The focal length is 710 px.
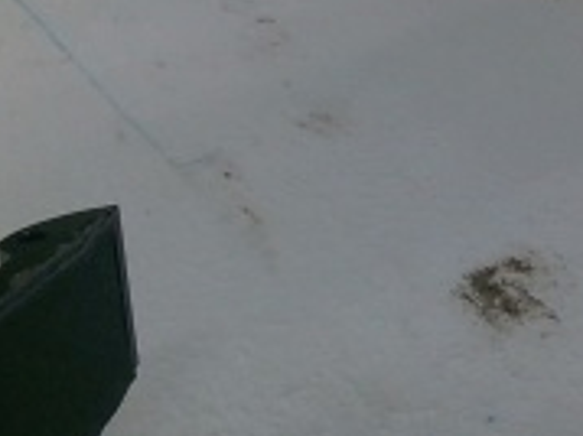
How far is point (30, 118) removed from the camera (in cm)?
20.4

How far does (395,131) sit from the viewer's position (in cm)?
20.5

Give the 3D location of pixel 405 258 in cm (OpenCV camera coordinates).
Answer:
(2.8, 1.0, 17.1)

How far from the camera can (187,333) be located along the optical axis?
15.7 cm

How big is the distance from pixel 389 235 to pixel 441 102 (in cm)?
5.9

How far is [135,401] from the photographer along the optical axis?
146 mm

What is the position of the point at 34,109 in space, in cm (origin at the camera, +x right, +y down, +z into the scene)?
(-7.0, -3.0, 20.7)

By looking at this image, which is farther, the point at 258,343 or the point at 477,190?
the point at 477,190

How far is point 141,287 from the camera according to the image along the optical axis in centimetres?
16.5

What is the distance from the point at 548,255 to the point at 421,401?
5.5cm

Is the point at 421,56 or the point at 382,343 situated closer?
the point at 382,343

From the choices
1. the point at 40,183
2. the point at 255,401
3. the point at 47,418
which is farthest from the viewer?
the point at 40,183

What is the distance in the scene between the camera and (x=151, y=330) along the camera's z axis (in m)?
0.157

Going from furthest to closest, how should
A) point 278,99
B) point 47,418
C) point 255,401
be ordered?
1. point 278,99
2. point 255,401
3. point 47,418

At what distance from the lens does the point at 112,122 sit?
204mm

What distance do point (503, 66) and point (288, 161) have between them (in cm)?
8.7

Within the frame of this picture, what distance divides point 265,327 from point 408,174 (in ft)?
0.205

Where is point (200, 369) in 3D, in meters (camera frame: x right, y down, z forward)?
(-0.018, 0.031, 0.151)

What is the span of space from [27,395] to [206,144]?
129 mm

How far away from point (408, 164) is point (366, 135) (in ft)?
0.054

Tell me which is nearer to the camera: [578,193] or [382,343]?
[382,343]

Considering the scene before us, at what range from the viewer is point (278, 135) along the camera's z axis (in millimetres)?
201

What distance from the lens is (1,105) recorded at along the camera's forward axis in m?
0.207
